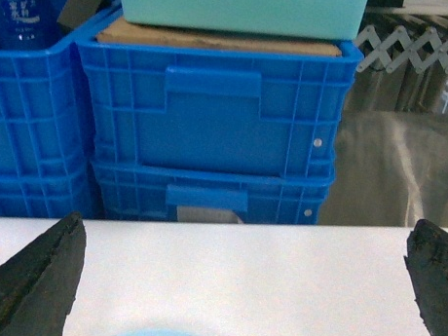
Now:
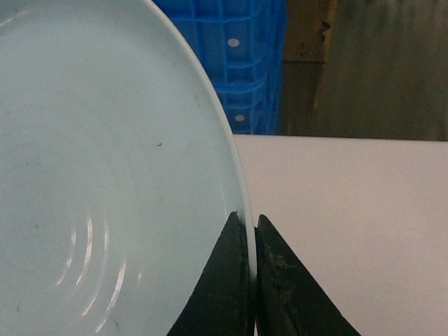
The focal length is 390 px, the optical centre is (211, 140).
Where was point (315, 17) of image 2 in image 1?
hidden
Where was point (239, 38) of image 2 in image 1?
[322, 139]
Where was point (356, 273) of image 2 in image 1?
out of view
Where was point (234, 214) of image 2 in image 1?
on the gripper
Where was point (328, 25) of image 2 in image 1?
hidden
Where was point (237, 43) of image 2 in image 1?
[320, 143]
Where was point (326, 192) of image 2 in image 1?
hidden
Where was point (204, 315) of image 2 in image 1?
on the gripper
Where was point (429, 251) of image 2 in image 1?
out of view
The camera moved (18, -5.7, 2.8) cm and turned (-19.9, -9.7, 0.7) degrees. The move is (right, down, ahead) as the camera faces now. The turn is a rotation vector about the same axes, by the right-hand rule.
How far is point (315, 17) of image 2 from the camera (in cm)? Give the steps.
Match in image 1: hidden, so can't triangulate
Depth by eye ≈ 82.8 cm
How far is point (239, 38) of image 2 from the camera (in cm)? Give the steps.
Match in image 1: (322, 139)
Lens distortion: small
Corrected for the turn = (322, 139) rotated by (19.9, 9.7, -0.7) degrees = (408, -10)
Disparity in x = 408 − 239 = 169 px
Pixels from centre = 408 − 211 = 197 px
Depth = (focal length × move right − pixels from centre × move ahead) / disparity = (390 × 18 − 197 × 2.8) / 169 = (7020 − 551.6) / 169 = 6468.4 / 169 = 38.3 cm
